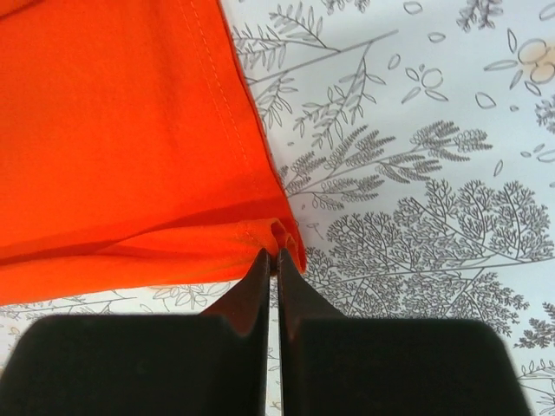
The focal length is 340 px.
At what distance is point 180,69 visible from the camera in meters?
0.162

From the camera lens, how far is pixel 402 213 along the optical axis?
173mm

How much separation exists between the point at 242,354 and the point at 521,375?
227 mm

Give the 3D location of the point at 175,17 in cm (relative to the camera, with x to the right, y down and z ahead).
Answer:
(-4.6, -8.8, 15.3)

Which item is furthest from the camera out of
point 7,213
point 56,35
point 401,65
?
point 7,213

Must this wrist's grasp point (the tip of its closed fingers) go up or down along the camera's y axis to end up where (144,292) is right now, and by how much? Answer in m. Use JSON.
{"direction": "down", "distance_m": 0.038}

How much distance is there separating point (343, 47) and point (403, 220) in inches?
3.49

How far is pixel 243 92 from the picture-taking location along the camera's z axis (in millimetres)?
162

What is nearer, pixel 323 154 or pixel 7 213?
pixel 323 154

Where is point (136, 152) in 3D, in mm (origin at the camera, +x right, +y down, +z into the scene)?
(-76, -32, 182)

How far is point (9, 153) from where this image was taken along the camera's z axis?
20.0cm

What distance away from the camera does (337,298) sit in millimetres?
205

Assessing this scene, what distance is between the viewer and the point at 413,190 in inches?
6.57

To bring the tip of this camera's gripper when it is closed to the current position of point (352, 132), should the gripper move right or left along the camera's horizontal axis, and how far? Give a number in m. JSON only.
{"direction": "right", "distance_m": 0.037}

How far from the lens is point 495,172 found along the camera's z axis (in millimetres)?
154

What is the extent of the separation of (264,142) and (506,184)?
0.116 meters

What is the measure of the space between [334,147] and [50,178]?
6.50 inches

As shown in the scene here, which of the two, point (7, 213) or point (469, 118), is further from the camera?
point (7, 213)

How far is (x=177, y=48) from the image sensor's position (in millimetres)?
158

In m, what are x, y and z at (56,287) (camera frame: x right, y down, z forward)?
(-0.149, 0.051, 0.228)

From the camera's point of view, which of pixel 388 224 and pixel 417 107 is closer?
pixel 417 107

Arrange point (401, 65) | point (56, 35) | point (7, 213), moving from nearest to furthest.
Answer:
point (401, 65) → point (56, 35) → point (7, 213)

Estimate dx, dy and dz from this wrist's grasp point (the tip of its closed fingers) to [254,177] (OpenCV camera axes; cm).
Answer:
(-1.1, -3.7, 2.6)

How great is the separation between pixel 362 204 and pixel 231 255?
72mm

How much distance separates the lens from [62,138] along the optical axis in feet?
0.618

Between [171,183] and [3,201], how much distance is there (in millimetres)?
119

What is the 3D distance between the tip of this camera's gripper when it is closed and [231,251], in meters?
0.025
